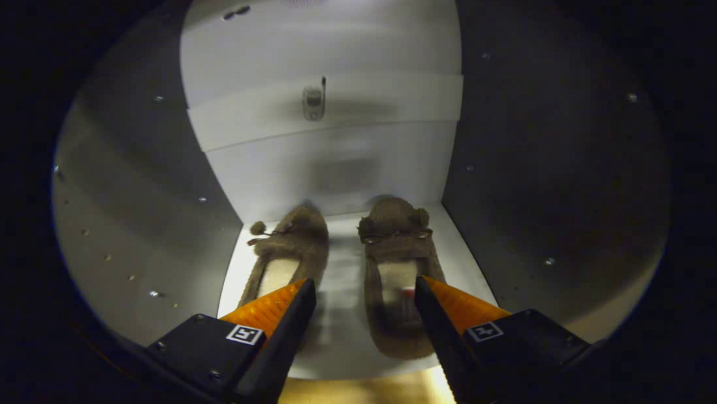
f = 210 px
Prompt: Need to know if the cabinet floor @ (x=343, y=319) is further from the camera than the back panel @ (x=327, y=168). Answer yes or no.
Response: no

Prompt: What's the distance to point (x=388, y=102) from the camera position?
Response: 20.8 centimeters

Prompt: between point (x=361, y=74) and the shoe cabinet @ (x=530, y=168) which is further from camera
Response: point (x=361, y=74)

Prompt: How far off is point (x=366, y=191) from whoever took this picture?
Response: 30.7 centimeters

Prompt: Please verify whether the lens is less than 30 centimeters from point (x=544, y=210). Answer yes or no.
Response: yes

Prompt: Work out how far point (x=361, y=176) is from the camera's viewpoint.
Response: 28.4 centimeters

